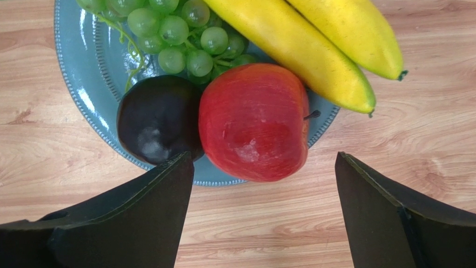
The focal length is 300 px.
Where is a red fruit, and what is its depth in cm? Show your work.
Location: (255, 107)
Edge pixels: (251, 181), (255, 63)
Span in pixels = sqrt((255 - 251)^2 + (181 - 63)^2) = 118 px
True span ≈ 7.2 cm
Depth = focal length * true span / span in pixels = 300 * 7.2 / 118 = 18.3 cm
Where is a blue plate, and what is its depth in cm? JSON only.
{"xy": [95, 60], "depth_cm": 22.5}
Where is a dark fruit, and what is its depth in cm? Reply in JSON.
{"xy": [157, 111], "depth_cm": 18.6}
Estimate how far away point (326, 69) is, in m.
0.19
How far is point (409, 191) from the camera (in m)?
0.09
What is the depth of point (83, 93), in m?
0.23
